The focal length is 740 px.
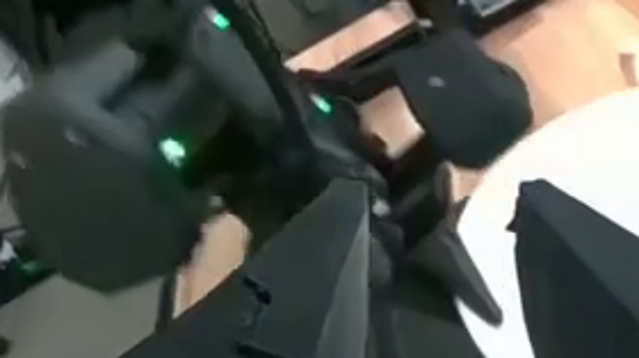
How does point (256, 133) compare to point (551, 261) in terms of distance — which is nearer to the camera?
point (551, 261)

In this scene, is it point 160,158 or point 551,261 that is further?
point 160,158

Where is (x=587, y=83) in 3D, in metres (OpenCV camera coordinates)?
(0.240, -0.085, 0.642)

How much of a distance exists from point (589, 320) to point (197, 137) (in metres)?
0.204

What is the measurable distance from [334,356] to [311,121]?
247 mm

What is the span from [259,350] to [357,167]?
25.5 cm

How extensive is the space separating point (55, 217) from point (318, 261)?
0.206 metres

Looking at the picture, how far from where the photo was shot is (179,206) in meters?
0.254

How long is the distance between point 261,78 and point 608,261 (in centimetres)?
24.3

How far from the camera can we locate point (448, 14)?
2.543 ft

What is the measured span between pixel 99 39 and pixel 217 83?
0.049 m

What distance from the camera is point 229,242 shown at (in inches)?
30.44

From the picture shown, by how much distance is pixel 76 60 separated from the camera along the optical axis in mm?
265

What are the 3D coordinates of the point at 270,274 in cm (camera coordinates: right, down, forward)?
(-0.5, 0.9, 7.7)

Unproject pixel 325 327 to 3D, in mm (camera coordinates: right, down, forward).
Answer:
(1, 13, 67)

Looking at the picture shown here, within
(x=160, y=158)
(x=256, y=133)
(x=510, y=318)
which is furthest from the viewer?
(x=510, y=318)

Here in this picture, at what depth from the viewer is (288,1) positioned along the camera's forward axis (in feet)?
10.049

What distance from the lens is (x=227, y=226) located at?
31.31 inches

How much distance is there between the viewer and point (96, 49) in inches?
10.80

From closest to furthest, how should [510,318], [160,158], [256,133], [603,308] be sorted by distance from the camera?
1. [603,308]
2. [160,158]
3. [256,133]
4. [510,318]

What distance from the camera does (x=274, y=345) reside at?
6.4cm

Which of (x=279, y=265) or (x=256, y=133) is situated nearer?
(x=279, y=265)

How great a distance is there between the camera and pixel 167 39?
0.280m
